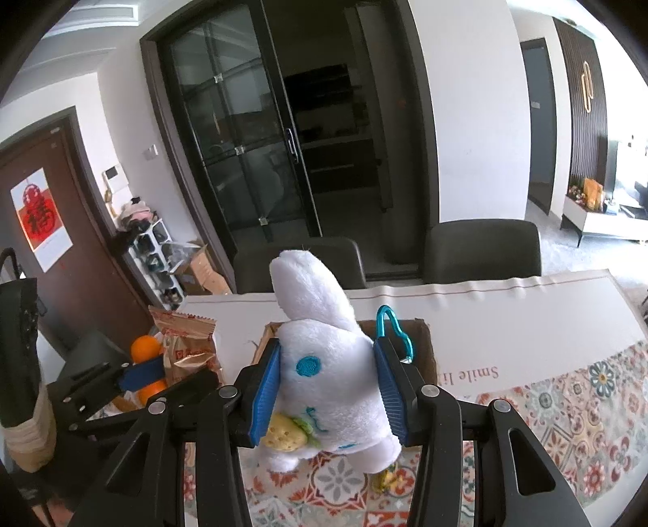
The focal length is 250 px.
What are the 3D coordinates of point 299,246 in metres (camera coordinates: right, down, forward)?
(-0.073, -0.083, 0.633)

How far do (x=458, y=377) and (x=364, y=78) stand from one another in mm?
1463

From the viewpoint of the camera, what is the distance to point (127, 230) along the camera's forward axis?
1.34 meters

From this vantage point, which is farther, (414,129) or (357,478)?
(414,129)

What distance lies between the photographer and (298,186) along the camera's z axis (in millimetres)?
1405

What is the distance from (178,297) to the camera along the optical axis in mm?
1755

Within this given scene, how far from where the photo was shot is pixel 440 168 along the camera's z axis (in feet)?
3.63

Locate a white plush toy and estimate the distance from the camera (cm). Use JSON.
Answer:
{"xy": [324, 365], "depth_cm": 10.2}

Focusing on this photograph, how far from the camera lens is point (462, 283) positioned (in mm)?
549

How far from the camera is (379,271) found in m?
1.83

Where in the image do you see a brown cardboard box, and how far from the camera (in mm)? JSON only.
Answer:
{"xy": [423, 349], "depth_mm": 314}

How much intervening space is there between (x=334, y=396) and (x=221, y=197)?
172.5 centimetres

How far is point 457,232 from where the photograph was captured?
57.4 centimetres

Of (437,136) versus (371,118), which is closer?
(437,136)

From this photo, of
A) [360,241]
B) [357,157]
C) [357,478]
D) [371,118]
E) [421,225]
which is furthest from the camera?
[357,157]

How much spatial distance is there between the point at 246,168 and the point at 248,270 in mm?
1005

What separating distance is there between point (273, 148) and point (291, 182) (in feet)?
0.78

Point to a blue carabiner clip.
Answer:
(395,335)

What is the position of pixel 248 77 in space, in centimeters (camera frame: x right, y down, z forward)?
(-44.0, -112.4, 100.5)

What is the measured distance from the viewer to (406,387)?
0.257ft
